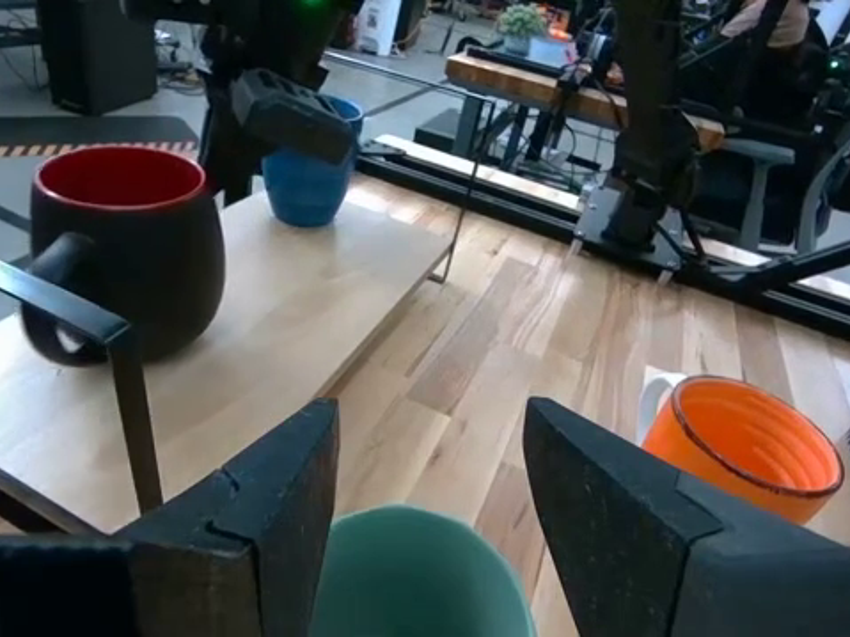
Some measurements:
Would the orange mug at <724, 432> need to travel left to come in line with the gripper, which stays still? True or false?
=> true
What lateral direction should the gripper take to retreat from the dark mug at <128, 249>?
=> right
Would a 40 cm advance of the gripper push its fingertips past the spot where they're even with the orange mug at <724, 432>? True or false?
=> true
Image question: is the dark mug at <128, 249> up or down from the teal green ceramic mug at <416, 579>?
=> up
